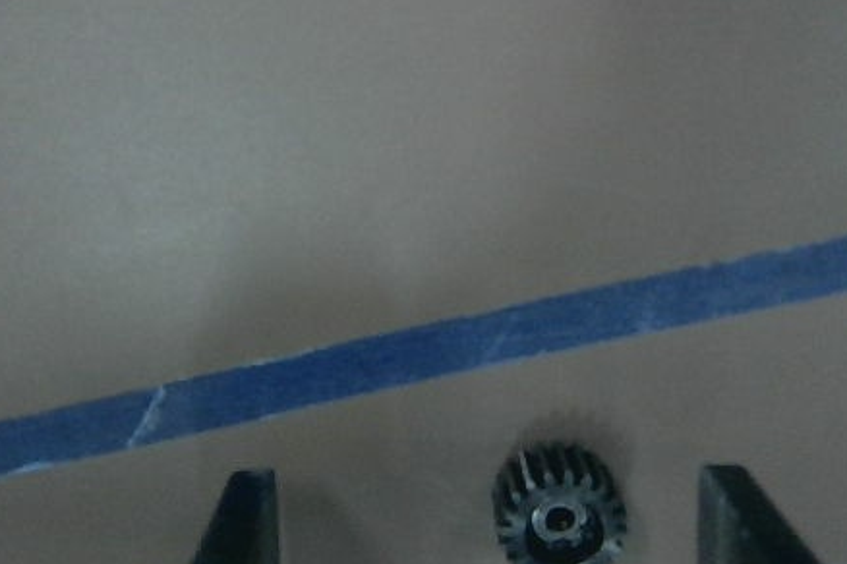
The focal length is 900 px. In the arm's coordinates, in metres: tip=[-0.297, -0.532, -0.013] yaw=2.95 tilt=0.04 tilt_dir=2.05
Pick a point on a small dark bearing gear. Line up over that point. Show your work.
Small dark bearing gear: at (559, 516)
Spot straight below the gripper: (484, 504)
Error right in the picture: about 0.014 m
Error up in the picture: about -0.001 m
Picture right, in the arm's axes = (cos(yaw), sin(yaw)) = (cos(2.95), sin(2.95)) = (-0.982, 0.190)
Picture up, in the arm's axes = (-sin(yaw), cos(yaw)) = (-0.190, -0.982)
Move = error right * picture right + error up * picture up = 0.014 * (-0.982, 0.190) + (-0.001) * (-0.190, -0.982) = (-0.014, 0.004) m
New position = tip + move = (-0.297, -0.532) + (-0.014, 0.004) = (-0.311, -0.528) m
Distance to move = sqrt((-0.014)^2 + 0.004^2) = 0.015 m
Lined up already (within 0.02 m)? 0.015 < 0.02, so yes
